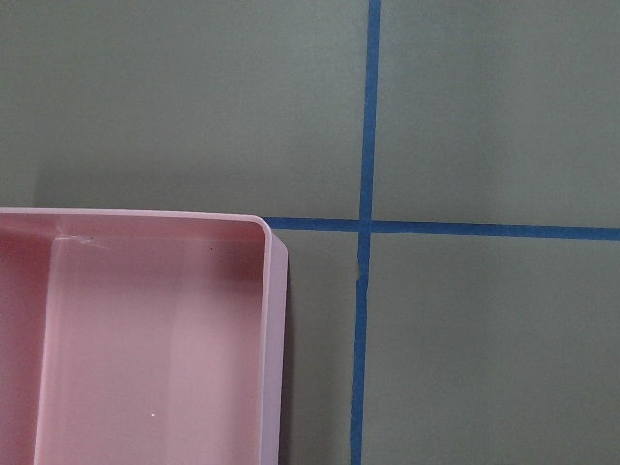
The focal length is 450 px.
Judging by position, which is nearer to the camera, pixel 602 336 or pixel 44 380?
pixel 602 336

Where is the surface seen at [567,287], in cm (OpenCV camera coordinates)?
(20.5, 4.5, 35.9)

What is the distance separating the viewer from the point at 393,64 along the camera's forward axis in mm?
393

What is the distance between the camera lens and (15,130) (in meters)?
0.437

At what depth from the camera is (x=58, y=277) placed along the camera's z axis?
41.2cm

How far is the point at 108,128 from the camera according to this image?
0.424 m

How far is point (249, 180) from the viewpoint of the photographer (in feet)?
1.317

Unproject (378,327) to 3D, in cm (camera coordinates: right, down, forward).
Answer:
(5.6, 8.1, 37.5)

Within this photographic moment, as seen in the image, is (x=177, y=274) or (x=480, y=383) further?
(x=177, y=274)

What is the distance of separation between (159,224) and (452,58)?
0.281 meters

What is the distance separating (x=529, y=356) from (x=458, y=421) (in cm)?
7.7

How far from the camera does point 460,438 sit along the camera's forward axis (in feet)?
1.179

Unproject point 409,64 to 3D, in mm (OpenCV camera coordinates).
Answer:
(86, -146, 391)

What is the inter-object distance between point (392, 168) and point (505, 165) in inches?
3.63

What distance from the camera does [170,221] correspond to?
0.322 meters

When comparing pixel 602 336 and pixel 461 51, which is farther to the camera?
pixel 461 51

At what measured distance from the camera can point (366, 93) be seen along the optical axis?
0.394m

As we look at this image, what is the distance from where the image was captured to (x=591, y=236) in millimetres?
360

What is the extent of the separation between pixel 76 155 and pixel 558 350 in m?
0.458

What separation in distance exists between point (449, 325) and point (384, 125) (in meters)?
0.178

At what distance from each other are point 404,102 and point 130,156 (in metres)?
0.255
